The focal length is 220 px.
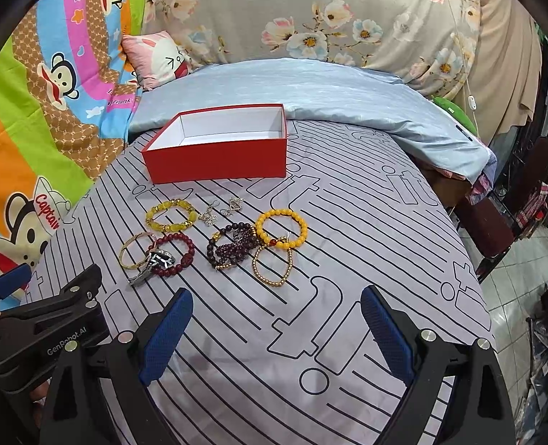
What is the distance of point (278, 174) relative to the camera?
335 millimetres

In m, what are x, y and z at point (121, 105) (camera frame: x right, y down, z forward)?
(-0.496, -0.387, 0.525)

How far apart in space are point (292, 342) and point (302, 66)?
1173 millimetres

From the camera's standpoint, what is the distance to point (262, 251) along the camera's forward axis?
250 mm

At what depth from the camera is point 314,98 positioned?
1.814 ft

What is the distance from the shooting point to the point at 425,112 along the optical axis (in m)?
0.64

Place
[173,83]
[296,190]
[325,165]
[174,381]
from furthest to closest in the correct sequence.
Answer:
1. [173,83]
2. [325,165]
3. [296,190]
4. [174,381]

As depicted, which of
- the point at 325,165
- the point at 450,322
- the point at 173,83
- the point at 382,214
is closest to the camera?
the point at 450,322

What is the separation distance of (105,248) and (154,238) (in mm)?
86

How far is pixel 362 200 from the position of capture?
11.99 inches

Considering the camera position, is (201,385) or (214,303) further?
(214,303)

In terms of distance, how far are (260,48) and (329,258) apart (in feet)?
4.05

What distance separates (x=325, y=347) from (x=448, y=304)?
16.0 cm

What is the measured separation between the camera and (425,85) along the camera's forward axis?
871 mm

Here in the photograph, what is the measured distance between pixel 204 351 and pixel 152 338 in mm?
127

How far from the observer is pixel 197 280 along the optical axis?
22.5cm

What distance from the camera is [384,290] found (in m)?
0.21

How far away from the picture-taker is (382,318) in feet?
0.27

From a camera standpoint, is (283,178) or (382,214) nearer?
(382,214)

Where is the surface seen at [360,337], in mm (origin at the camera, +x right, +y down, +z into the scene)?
(81, 107, 176)

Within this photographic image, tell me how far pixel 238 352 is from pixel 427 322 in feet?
0.64

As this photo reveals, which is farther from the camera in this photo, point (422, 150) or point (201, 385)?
point (422, 150)

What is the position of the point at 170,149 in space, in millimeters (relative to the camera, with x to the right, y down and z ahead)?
(-153, -109, 294)
